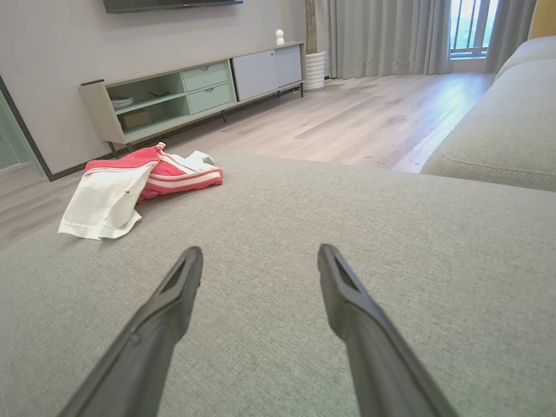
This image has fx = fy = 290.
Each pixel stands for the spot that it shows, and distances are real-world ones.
Euclidean point 385,180–point 449,226 - 12.2 centimetres
farther object (point 418,256 | point 285,51) - Point 285,51
point 315,73 depth from viewpoint - 321.1 centimetres
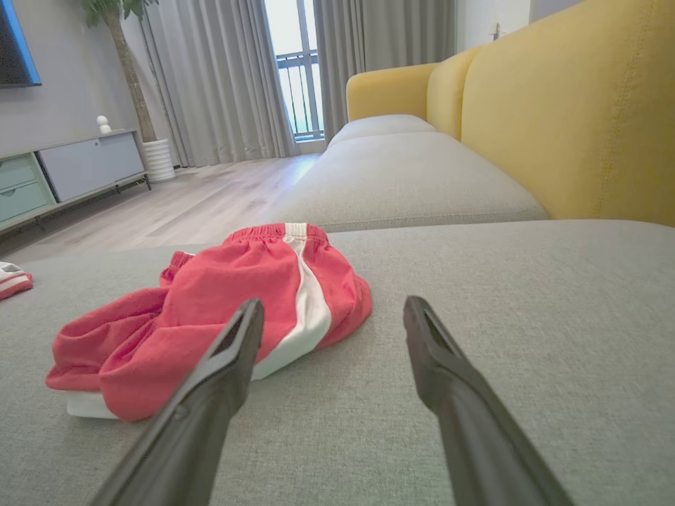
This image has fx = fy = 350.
Euclidean point 32,469–point 312,334 - 19.2 centimetres
farther object (point 418,176 | point 312,334) - Point 418,176
point 32,469 depth from viewpoint - 19.1 centimetres
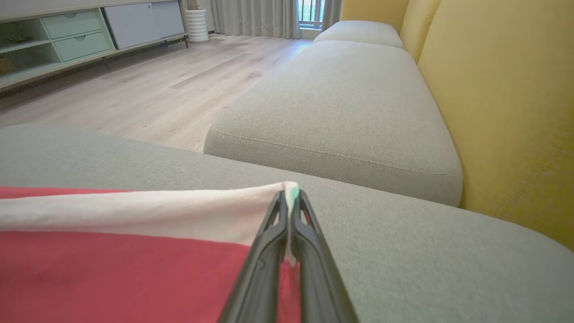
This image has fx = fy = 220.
Euclidean point 405,39–point 270,153 - 169.7 centimetres
farther object (point 410,234 | point 151,104) - Point 151,104
point 62,114 depth from viewpoint - 128.8 centimetres
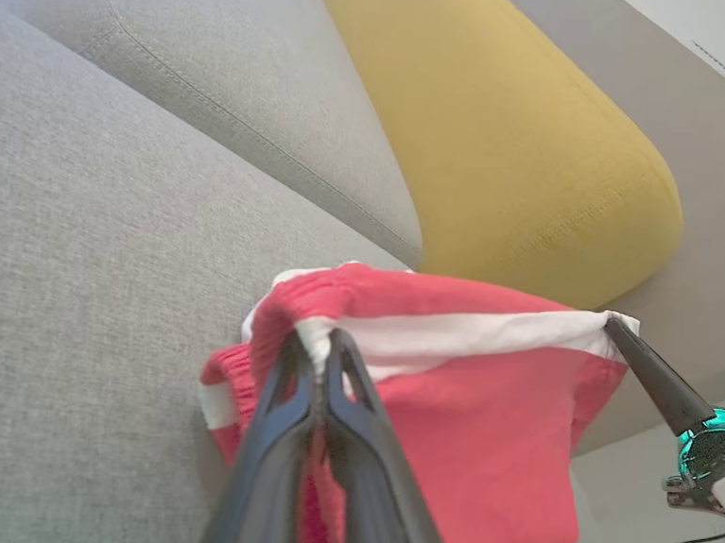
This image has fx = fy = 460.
Euclidean point 97,317–point 223,191 - 15.6 centimetres
farther object (point 223,191 | point 155,362) - Point 223,191
point 100,470 depth from viewpoint - 12.4 centimetres
